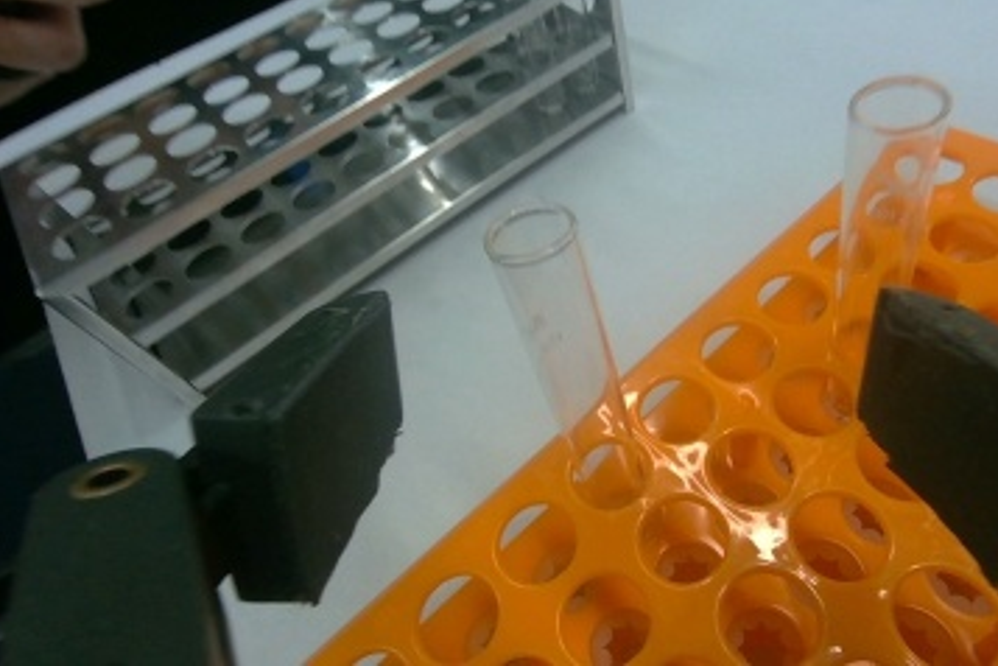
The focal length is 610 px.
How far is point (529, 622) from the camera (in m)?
0.123
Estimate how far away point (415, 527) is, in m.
0.194
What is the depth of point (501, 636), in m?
0.123
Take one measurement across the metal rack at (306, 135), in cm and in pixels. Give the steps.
Real size ≈ 11.2 cm
Edge pixels: (271, 35), (387, 262)
Size in pixels = √((387 − 271)² + (262 − 35)²) = 255 px
